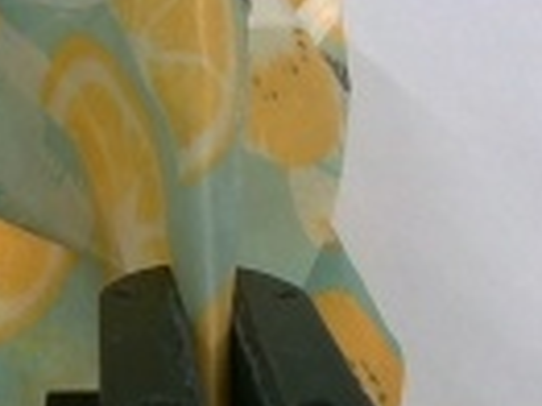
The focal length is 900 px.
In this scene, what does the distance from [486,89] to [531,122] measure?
1.4cm

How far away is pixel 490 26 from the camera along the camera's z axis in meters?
0.258

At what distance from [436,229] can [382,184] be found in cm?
1.6

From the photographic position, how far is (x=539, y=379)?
20.2 cm

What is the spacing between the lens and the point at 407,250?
8.35 inches

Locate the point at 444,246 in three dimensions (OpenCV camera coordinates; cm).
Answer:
(3.9, 1.0, 21.6)

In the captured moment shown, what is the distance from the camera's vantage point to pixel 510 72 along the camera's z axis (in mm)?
251

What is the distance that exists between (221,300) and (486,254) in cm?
13.2

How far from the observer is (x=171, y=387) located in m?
0.079

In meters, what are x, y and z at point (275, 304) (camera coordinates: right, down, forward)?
(0.000, 0.011, 0.096)

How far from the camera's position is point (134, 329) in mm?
89

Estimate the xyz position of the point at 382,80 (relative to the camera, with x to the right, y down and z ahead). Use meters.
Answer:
(0.027, -0.030, 0.239)

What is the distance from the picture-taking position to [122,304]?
0.310 ft

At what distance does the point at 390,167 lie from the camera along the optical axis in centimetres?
22.4

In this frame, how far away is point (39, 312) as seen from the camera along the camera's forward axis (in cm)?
11.4
